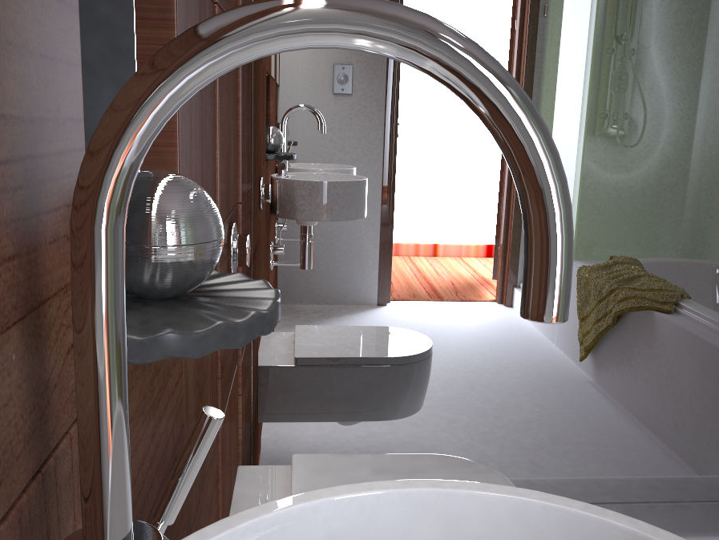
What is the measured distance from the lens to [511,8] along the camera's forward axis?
5.29 ft

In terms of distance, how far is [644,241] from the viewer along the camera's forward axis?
1.76 metres

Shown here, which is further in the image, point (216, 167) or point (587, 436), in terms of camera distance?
point (587, 436)

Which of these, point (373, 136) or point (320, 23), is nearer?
point (320, 23)

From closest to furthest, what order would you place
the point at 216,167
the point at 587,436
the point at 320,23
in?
the point at 320,23 < the point at 216,167 < the point at 587,436

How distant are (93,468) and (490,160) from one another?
1.51 metres

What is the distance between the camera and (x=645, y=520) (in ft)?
6.04

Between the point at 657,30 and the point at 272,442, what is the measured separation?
4.46 ft

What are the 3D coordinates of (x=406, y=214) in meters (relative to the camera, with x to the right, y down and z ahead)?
(0.11, -0.13, 1.70)

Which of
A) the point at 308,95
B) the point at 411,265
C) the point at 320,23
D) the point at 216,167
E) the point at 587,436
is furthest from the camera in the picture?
the point at 587,436

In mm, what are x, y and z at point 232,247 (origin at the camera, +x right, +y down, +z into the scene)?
(-210, -37, 1175)

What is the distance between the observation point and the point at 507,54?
5.36 ft

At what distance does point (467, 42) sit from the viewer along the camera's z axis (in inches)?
9.9

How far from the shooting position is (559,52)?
5.39 ft

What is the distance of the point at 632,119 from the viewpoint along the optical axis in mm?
1690

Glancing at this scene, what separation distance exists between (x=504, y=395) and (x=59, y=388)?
1.56 metres

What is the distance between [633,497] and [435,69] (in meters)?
1.93

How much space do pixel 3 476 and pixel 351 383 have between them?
1494 millimetres

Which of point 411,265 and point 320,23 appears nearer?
point 320,23

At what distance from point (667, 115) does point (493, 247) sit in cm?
52

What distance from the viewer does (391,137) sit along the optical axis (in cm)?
165

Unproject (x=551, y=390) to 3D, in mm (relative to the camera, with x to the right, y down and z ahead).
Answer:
(495, 309, 1823)

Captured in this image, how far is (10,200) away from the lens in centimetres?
30
